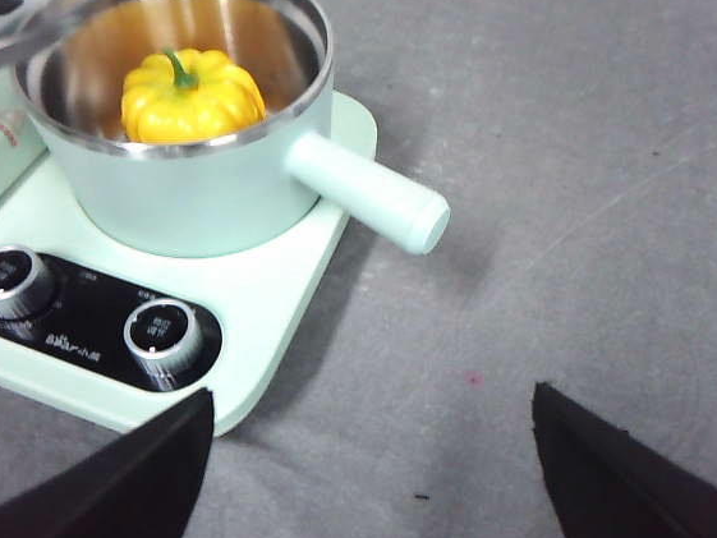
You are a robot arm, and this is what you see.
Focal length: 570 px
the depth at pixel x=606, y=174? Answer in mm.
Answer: Looks like 453mm.
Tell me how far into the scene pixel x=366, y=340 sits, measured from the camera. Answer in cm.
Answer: Close to 36.4cm.
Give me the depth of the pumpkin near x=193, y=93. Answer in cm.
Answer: Roughly 32.5cm.
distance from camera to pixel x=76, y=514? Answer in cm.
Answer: Close to 7.7cm.
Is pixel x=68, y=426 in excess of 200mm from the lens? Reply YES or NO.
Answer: YES
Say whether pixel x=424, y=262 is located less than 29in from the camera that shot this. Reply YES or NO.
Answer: YES
